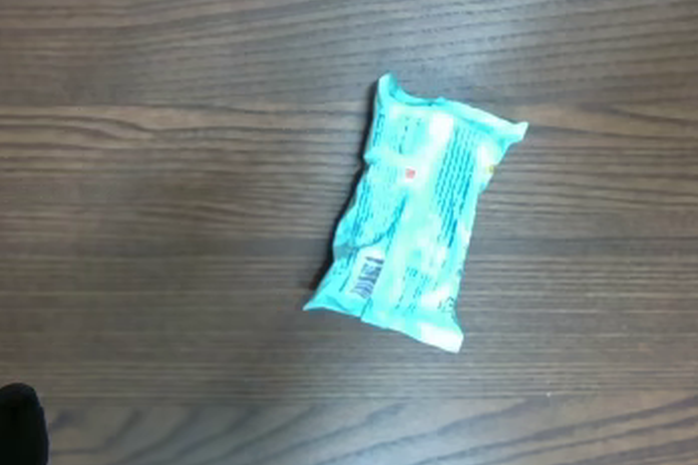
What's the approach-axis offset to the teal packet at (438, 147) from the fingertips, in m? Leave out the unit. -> 0.232
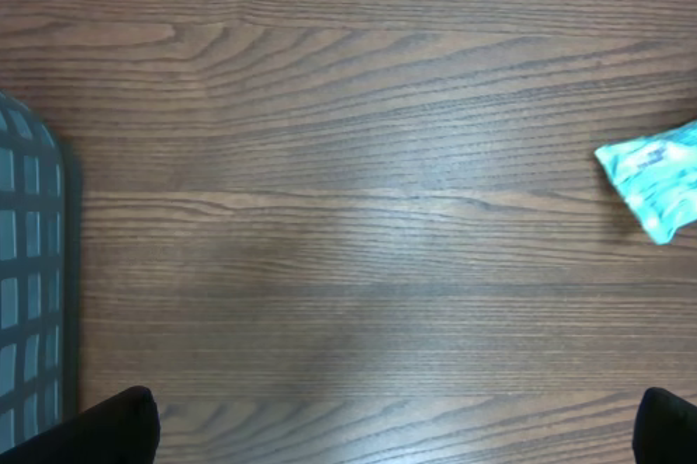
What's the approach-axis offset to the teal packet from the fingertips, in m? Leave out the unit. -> 0.249
